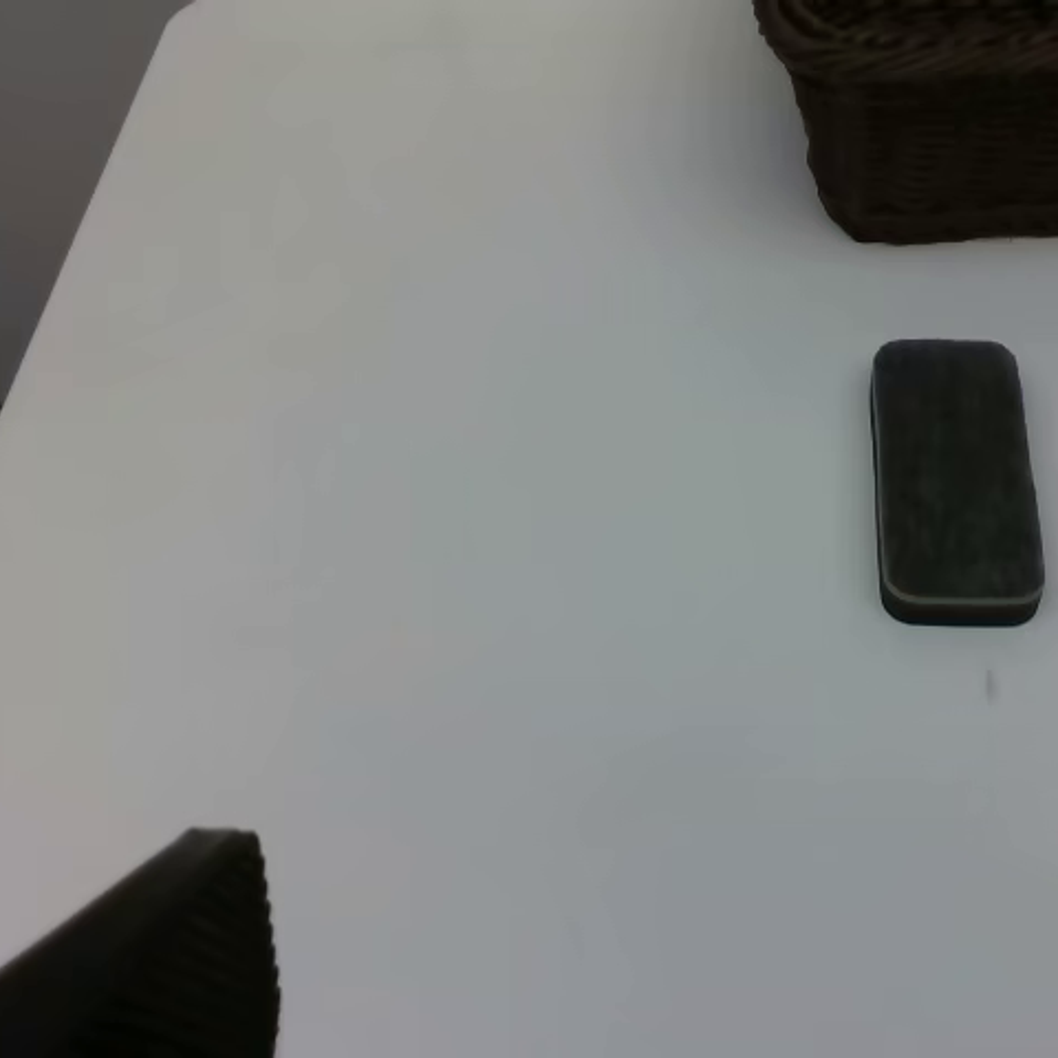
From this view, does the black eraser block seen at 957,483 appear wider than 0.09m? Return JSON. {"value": false}
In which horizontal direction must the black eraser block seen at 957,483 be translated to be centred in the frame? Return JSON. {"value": "left"}
